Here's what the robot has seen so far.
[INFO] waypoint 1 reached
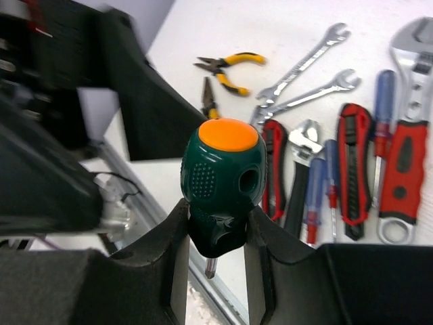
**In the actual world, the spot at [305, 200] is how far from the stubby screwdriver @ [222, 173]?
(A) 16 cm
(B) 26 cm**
B

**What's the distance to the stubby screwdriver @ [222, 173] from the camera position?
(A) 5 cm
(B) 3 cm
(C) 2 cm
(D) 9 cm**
D

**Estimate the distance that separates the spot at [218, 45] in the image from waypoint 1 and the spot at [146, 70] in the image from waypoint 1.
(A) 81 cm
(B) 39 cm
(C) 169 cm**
B

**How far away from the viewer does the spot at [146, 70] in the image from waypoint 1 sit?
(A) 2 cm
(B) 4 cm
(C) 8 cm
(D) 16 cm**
D

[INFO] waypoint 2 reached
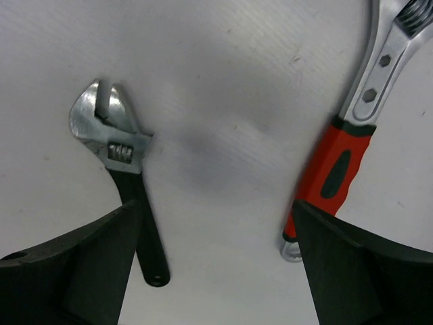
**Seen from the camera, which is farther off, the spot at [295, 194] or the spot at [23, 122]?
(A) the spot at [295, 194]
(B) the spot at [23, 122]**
A

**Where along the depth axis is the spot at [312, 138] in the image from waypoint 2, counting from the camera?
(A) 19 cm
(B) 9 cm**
A

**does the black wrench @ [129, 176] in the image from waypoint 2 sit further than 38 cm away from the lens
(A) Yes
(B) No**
B

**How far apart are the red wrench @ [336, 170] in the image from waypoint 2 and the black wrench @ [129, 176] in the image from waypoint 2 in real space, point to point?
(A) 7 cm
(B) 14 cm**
B

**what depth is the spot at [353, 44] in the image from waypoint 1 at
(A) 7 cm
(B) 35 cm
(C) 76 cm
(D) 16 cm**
B

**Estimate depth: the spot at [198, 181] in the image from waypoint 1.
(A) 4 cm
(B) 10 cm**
B

